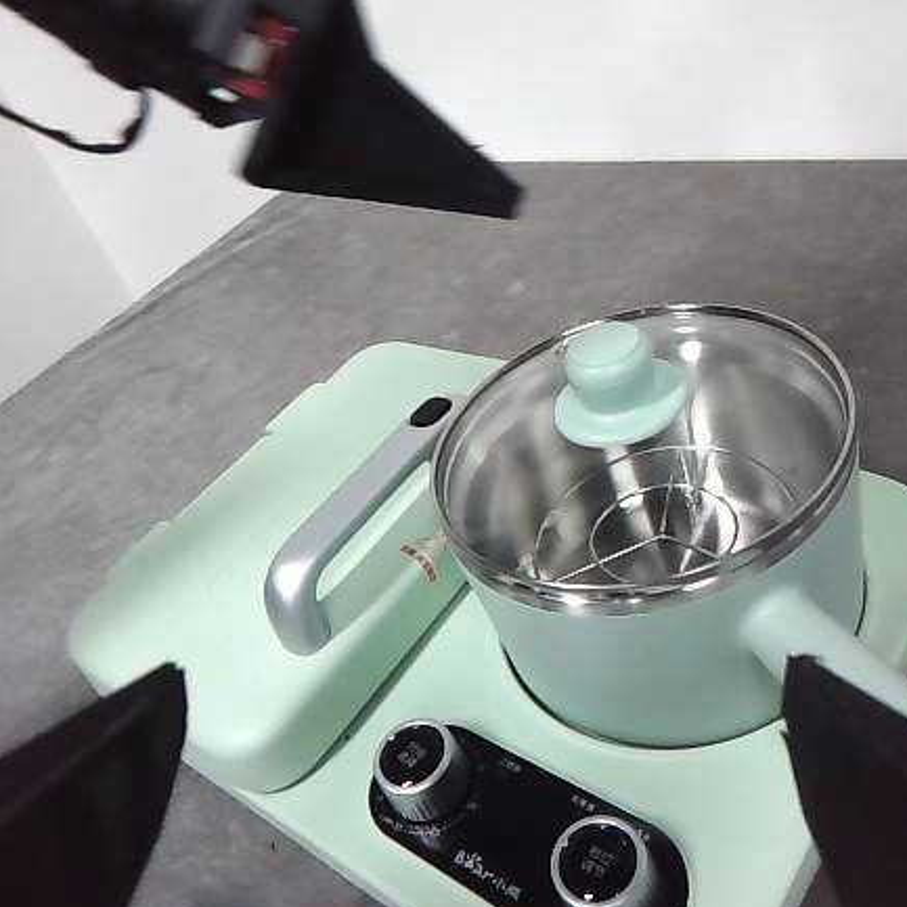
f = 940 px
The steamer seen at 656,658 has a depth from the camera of 31 centimetres.
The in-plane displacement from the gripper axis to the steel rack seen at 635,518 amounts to 6 centimetres right and 8 centimetres down.
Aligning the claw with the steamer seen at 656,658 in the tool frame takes 6 centimetres right and 10 centimetres down.
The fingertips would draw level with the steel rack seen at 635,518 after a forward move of 24 centimetres.
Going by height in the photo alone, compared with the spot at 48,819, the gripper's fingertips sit higher.
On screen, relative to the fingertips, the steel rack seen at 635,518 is higher.
